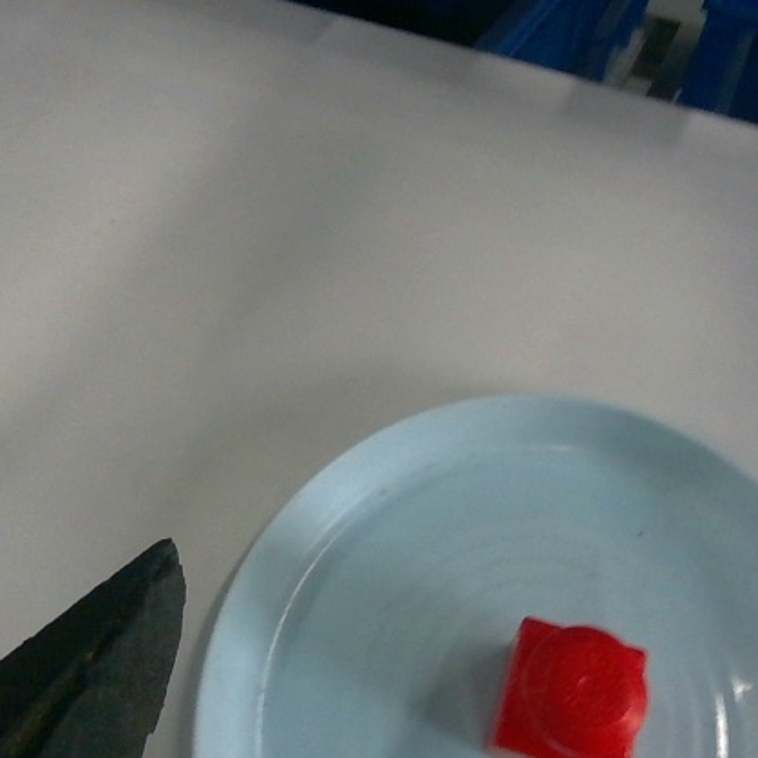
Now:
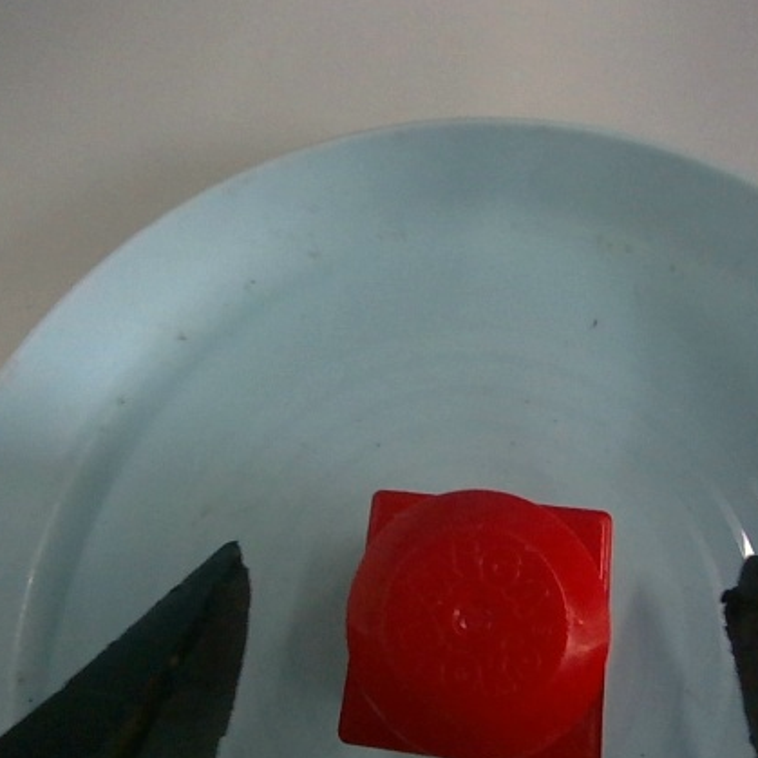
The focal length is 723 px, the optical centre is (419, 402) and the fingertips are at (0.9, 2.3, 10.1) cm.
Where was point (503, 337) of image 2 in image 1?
[585, 531]
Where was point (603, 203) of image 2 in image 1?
[654, 461]
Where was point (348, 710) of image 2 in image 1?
[501, 730]
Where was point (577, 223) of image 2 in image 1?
[637, 469]
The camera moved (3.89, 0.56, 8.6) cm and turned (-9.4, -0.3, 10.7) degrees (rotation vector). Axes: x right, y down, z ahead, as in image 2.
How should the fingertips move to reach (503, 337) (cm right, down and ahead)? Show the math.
Same point in image 1: (585, 531)
Lens distortion: small
Corrected for the turn = (585, 531) rotated by (9.4, 0.3, -10.7) degrees = (597, 379)
Shift in x = 597 - 503 = 94 px
Pixels from centre = 597 - 419 = 178 px
Depth = (focal length * move right - pixels from centre * move ahead) / shift = (723 * 3.89 - 178 * 8.6) / 94 = (2812.47 - 1530.8) / 94 = 1281.67 / 94 = 13.6 cm
Right of the camera = (x - centre x) * depth / focal length = (503 - 419) * 13.6 / 723 = 1.6 cm
Down from the camera = (y - centre y) * depth / focal length = (337 - 402) * 13.6 / 723 = -1.2 cm
From the fingertips = (right, down, depth) - fingertips = (1.6, -1.2, 13.6) - (0.9, 2.3, 10.1) = (0.7, -3.5, 3.5) cm
Is that point where the fingertips would close? no
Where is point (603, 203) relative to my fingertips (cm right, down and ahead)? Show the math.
Same point in image 1: (654, 461)
Lens distortion: small
Corrected for the turn = (654, 461) rotated by (9.4, 0.3, -10.7) degrees = (655, 297)
Shift in y = 297 - 203 = 94 px
Pixels from centre = 297 - 402 = -105 px
Depth = (focal length * move down - pixels from centre * move ahead) / shift = (723 * 0.56 - (-105) * 8.6) / 94 = (404.88 - (-903)) / 94 = 1307.88 / 94 = 13.9 cm
Right of the camera = (x - centre x) * depth / focal length = (603 - 419) * 13.9 / 723 = 3.5 cm
Down from the camera = (y - centre y) * depth / focal length = (203 - 402) * 13.9 / 723 = -3.8 cm
From the fingertips = (right, down, depth) - fingertips = (3.5, -3.8, 13.9) - (0.9, 2.3, 10.1) = (2.6, -6.1, 3.8) cm
Is that point where the fingertips would close? no
